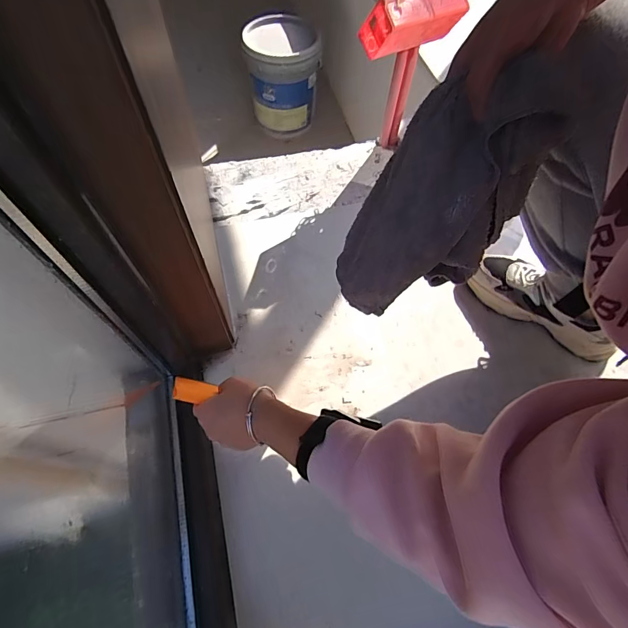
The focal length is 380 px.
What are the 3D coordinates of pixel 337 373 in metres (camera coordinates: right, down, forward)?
(0.038, 0.094, 0.601)

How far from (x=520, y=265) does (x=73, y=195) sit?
2.086ft

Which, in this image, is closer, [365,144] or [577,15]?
[577,15]

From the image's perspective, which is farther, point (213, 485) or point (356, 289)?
point (213, 485)

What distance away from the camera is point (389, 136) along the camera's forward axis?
0.851 metres

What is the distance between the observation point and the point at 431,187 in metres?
0.328

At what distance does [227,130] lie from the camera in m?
1.736

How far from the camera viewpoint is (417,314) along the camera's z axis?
64.1cm

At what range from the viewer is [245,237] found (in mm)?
715

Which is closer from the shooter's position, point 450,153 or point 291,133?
point 450,153

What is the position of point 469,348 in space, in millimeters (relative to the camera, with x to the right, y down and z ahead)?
(257, 57, 628)

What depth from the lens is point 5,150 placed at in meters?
0.224

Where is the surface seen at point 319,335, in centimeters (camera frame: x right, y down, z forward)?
(0.9, 3.5, 62.9)

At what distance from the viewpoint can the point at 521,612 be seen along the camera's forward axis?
0.198m

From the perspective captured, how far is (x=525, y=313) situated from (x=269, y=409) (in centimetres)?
48.1

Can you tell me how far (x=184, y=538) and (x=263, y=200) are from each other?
2.001 ft

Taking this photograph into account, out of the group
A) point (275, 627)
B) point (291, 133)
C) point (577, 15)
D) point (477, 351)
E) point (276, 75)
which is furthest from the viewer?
point (291, 133)

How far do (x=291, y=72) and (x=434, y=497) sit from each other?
157.8 centimetres

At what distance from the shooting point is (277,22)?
1.483 meters

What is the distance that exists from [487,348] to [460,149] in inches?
16.13

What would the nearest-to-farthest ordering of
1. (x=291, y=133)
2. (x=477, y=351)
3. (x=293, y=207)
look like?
(x=477, y=351)
(x=293, y=207)
(x=291, y=133)

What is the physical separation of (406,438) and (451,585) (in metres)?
0.101

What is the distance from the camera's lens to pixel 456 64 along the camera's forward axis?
32.1 cm
